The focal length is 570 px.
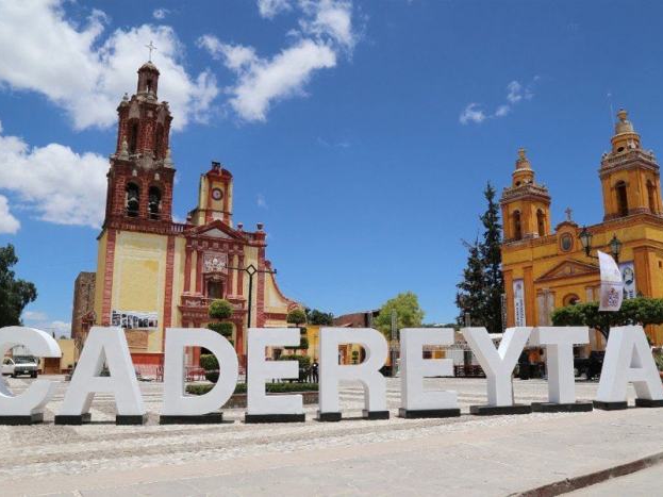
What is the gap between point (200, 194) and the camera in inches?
1647

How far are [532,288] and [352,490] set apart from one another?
39852 millimetres

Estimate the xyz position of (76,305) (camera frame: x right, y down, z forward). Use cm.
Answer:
(-2517, 566, 5525)

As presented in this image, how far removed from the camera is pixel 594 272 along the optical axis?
37737 mm

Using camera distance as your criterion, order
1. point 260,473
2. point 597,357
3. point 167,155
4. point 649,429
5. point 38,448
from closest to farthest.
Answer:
point 260,473
point 38,448
point 649,429
point 597,357
point 167,155

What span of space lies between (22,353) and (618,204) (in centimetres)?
4870

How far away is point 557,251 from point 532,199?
16.3ft

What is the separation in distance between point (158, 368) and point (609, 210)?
3080 centimetres

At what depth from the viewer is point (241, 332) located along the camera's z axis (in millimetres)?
39506

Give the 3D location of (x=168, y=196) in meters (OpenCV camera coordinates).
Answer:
(-11.48, -3.67, 39.69)

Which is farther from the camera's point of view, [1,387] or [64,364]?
[64,364]

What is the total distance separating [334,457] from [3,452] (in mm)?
4163

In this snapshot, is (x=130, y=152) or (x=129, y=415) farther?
(x=130, y=152)

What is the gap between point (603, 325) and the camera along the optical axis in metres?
28.9

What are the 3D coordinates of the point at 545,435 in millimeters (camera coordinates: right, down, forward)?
(3008, 2637, 8068)

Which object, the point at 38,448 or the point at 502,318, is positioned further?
the point at 502,318

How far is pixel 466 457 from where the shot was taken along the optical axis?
252 inches

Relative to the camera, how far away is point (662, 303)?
27.8 meters

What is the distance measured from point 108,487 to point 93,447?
2.86 meters

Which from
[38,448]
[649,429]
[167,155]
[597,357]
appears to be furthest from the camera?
[167,155]

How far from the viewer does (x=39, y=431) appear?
29.5 ft

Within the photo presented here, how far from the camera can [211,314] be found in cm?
2344

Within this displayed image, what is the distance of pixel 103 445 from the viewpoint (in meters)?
7.60
